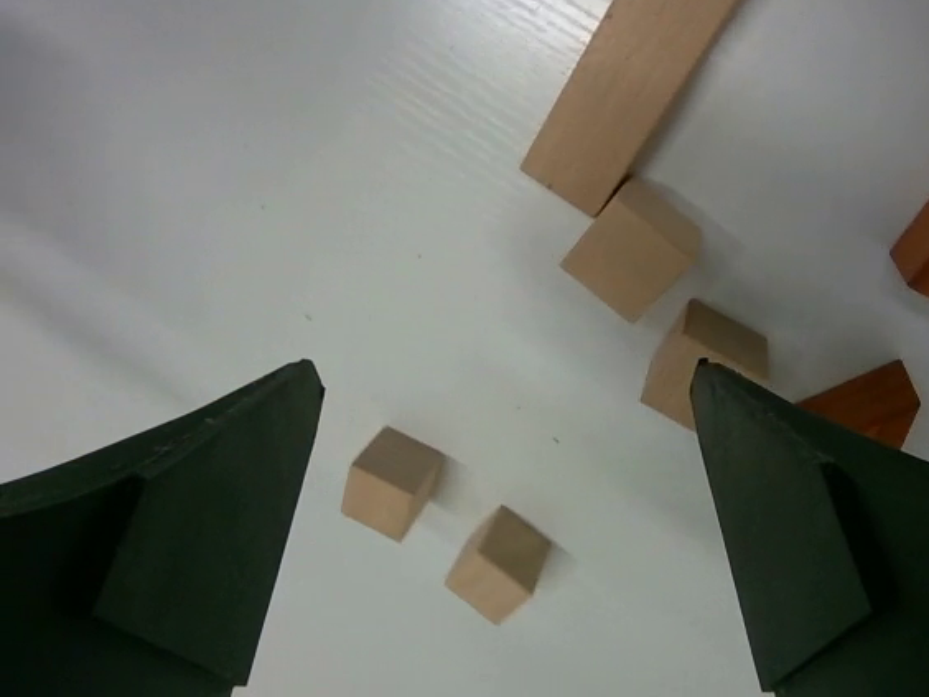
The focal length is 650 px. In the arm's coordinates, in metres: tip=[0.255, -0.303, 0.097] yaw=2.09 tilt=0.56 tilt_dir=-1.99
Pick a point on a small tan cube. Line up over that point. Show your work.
Small tan cube: at (496, 572)
Where the gripper would land: (579, 285)
Gap right in the image: about -0.030 m
Gap up in the image: about -0.129 m
Image right, in the arm's axes = (cos(yaw), sin(yaw)) = (cos(2.09), sin(2.09)) = (-0.496, 0.868)
Image up, in the arm's axes = (-sin(yaw), cos(yaw)) = (-0.868, -0.496)
Move = gap right * image right + gap up * image up = -0.030 * (-0.496, 0.868) + (-0.129) * (-0.868, -0.496) = (0.127, 0.038) m
New position = tip + move = (0.255, -0.303) + (0.127, 0.038) = (0.382, -0.265) m
Distance to move = sqrt(0.127^2 + 0.038^2) = 0.133 m
Lined up before the move (within 0.02 m)? 0.133 >= 0.02, so no
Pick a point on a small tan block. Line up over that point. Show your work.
Small tan block: at (634, 251)
Where the gripper would land: (579, 285)
Gap right in the image: about 0.017 m
Gap up in the image: about 0.013 m
Image right, in the arm's axes = (cos(yaw), sin(yaw)) = (cos(2.09), sin(2.09)) = (-0.496, 0.868)
Image up, in the arm's axes = (-sin(yaw), cos(yaw)) = (-0.868, -0.496)
Move = gap right * image right + gap up * image up = 0.017 * (-0.496, 0.868) + 0.013 * (-0.868, -0.496) = (-0.020, 0.008) m
New position = tip + move = (0.255, -0.303) + (-0.020, 0.008) = (0.235, -0.295) m
Distance to move = sqrt((-0.020)^2 + 0.008^2) = 0.022 m
Lined up before the move (within 0.02 m)? 0.022 >= 0.02, so no
